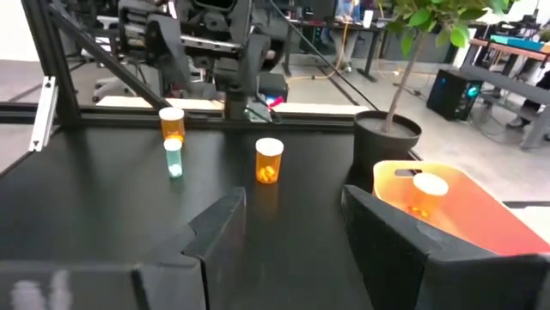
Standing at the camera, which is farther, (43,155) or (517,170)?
(517,170)

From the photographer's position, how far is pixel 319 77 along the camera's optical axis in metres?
3.956

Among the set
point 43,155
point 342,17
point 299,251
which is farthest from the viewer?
point 342,17

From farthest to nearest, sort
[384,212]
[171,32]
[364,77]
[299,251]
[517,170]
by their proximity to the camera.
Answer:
[364,77] > [517,170] > [299,251] > [171,32] > [384,212]

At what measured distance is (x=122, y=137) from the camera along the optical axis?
57.9 cm

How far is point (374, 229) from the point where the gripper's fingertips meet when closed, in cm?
3.5

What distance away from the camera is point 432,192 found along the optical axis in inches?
15.40

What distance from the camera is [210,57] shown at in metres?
0.333

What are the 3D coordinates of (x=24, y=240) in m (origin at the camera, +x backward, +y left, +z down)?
(-0.338, 0.303, 0.108)

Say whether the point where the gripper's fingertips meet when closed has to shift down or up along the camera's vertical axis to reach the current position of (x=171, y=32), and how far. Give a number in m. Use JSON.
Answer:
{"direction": "up", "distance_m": 0.136}

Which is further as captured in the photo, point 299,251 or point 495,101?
point 495,101

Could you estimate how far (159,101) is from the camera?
1.998ft

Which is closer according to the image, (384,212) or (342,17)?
(384,212)

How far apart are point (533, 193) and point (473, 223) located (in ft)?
7.127

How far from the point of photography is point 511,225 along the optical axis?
335mm

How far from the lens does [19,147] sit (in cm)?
51.6

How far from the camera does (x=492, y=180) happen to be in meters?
2.027

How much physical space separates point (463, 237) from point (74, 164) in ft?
2.084

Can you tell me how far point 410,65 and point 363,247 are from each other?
1.446ft

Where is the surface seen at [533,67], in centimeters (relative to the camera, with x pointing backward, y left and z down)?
(-281.2, -264.0, -85.6)

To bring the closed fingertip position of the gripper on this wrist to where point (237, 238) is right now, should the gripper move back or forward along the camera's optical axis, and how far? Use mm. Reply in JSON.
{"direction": "back", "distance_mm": 21}

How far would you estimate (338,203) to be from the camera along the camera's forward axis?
448 mm

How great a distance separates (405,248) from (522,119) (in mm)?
3905

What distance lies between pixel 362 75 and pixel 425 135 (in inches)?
77.62

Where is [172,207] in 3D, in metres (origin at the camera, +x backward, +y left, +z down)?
(-0.410, 0.148, 0.080)

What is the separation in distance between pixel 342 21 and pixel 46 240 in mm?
3794

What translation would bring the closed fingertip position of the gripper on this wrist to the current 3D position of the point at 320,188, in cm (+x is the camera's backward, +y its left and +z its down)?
(-37.2, -7.0, 4.3)
